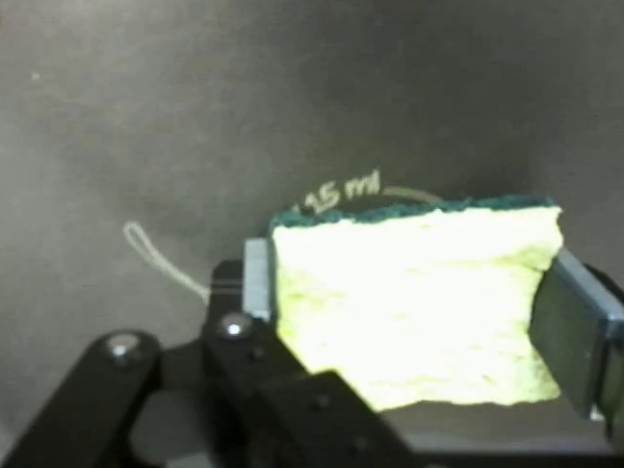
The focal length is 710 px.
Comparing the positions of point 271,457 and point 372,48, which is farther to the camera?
point 372,48

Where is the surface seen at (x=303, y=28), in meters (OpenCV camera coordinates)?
(-0.002, -0.044, 0.148)

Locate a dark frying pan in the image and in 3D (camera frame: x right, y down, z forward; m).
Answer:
(84, 146), at (-0.053, -0.020, 0.161)

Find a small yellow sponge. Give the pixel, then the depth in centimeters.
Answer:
[411, 300], 15.9 centimeters

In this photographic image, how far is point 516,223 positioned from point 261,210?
58mm

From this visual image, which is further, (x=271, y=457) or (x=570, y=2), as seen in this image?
(x=570, y=2)

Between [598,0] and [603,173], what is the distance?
3.9 cm

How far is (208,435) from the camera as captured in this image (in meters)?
0.118

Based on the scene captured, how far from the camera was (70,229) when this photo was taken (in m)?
0.172

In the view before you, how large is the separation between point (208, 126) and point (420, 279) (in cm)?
5.9

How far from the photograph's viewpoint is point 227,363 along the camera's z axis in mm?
115

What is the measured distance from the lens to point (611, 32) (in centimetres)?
15.0

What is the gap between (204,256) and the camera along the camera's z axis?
0.176 meters

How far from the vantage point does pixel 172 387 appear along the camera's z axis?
0.115m

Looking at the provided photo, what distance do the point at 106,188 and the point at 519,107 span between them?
9.7 cm

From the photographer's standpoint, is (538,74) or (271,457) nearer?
(271,457)

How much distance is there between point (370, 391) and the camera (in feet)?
0.536

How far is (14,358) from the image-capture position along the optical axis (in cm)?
18.9

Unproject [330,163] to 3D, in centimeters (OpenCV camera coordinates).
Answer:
(0.4, -1.6, 16.4)
